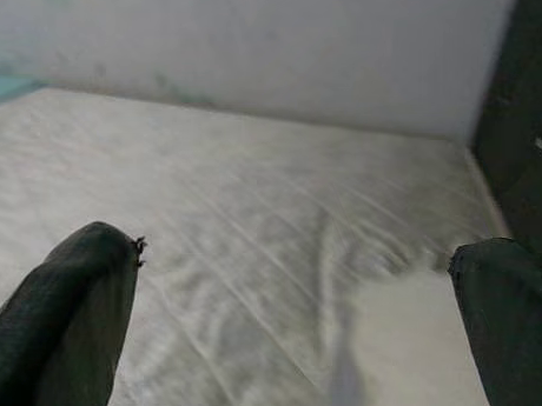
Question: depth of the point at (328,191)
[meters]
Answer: roughly 0.953 m

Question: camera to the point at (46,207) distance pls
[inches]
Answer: roughly 32.6 in

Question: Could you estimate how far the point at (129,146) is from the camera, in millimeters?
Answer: roughly 1077 mm

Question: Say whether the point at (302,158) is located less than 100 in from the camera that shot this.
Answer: yes

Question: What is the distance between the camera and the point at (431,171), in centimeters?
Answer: roughly 105.2 cm

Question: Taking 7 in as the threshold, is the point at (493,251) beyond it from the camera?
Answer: no

